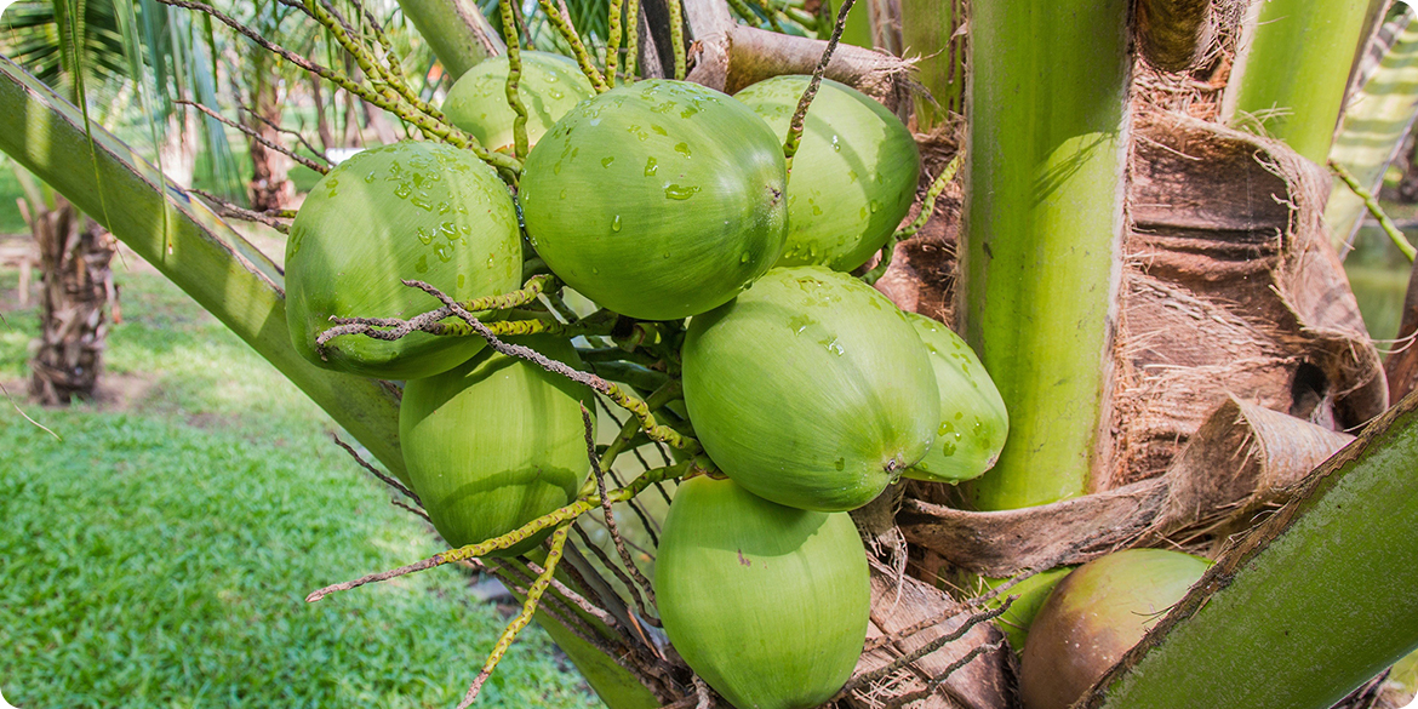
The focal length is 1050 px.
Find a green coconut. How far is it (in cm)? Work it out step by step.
Location: (657, 199)
Edge pixels: (520, 201), (782, 196)
Span in pixels = sqrt((782 - 520)**2 + (201 - 196)**2) = 262 px
Real span ~ 20.1 cm
Distance = focal length * real span / span in pixels = 1050 * 20.1 / 262 = 80.6 cm
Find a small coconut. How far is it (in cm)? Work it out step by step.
Location: (810, 389)
Edge pixels: (689, 332), (928, 445)
Span in pixels = sqrt((928 - 689)**2 + (445 - 332)**2) = 264 px
Real span ~ 21.3 cm
Distance = focal length * real span / span in pixels = 1050 * 21.3 / 264 = 84.7 cm
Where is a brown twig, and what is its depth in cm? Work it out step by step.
Location: (518, 533)
Edge pixels: (308, 601), (705, 468)
Span in pixels = sqrt((705 - 308)**2 + (601 - 468)**2) = 419 px
Real span ~ 34.0 cm
Distance = focal length * real span / span in pixels = 1050 * 34.0 / 419 = 85.2 cm
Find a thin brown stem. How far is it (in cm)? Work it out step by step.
Location: (924, 650)
Edge pixels: (836, 695), (1012, 600)
Span in pixels = sqrt((1012 - 836)**2 + (695 - 600)**2) = 200 px
Real span ~ 18.0 cm
Distance = focal length * real span / span in pixels = 1050 * 18.0 / 200 = 94.5 cm
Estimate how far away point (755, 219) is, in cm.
81.0
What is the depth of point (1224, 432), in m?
1.040
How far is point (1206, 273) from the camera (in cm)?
114.7
